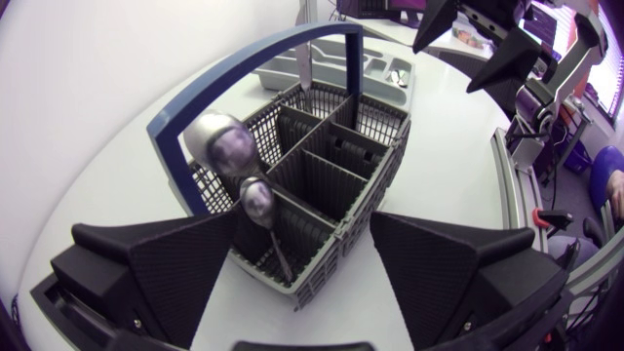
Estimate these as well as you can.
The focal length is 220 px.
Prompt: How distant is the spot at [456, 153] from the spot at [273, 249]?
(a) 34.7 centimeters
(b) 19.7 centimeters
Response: a

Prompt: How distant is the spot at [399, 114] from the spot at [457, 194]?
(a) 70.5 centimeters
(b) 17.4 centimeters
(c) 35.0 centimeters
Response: b

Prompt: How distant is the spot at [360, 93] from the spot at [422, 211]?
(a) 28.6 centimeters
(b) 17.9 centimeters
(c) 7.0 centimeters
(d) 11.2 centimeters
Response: b

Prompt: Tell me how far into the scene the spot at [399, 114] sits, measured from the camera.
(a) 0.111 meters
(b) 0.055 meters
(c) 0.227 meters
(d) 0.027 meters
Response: c

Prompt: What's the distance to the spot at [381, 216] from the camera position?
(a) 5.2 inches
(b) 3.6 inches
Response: b

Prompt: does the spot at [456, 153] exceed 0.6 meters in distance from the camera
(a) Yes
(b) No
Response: b

